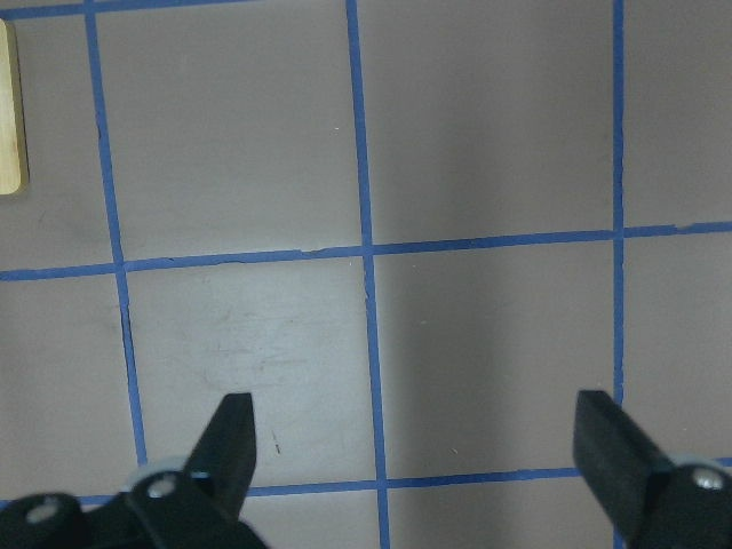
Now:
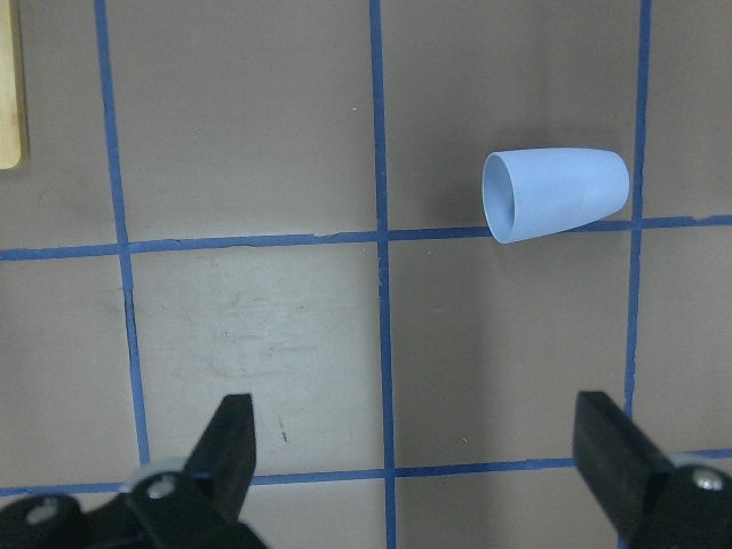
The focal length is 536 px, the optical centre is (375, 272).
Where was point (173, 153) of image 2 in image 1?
[165, 176]
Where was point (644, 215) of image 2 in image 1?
[626, 224]
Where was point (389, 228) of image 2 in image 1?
[373, 242]
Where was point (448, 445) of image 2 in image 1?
[439, 455]
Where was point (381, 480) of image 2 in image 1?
[373, 492]
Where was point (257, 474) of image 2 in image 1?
[254, 483]
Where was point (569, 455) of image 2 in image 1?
[562, 463]
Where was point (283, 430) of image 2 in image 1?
[276, 442]
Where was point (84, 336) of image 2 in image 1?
[83, 353]
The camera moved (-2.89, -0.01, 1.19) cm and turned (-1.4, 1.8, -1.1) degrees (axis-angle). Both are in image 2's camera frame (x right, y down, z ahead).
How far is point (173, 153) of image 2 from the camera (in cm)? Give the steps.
Match in image 1: (165, 176)
Lens distortion: small
Without the rotation = (165, 176) rotated by (1.4, -1.8, 1.1) degrees = (146, 157)
Parallax in x = 146 − 173 = -27 px
Pixels from centre = 146 − 375 = -229 px
Depth = (focal length × move right − pixels from centre × move ahead) / parallax = (536 × (-2.89) − (-229) × 1.19) / (-27) = (-1549.04 − (-272.51)) / (-27) = -1276.53 / (-27) = 47.3 cm
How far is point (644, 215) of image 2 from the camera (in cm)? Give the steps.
Match in image 1: (626, 224)
Lens distortion: small
Without the rotation = (626, 224) rotated by (1.4, -1.8, 1.1) degrees = (607, 216)
Parallax in x = 607 − 644 = -37 px
Pixels from centre = 607 − 375 = 232 px
Depth = (focal length × move right − pixels from centre × move ahead) / parallax = (536 × (-2.89) − 232 × 1.19) / (-37) = (-1549.04 − 276.08) / (-37) = -1825.12 / (-37) = 49.3 cm
